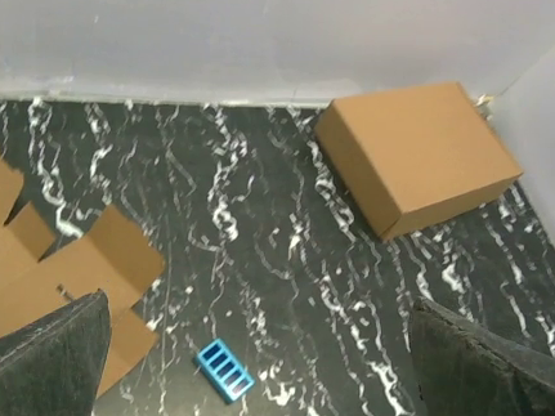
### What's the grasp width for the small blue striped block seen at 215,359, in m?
roughly 0.033 m

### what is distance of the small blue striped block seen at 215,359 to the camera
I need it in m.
roughly 0.500 m

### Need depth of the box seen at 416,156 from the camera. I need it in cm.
roughly 67.3 cm

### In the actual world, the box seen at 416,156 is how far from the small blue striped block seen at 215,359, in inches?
roughly 15.1 in

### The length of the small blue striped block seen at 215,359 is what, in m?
roughly 0.057 m

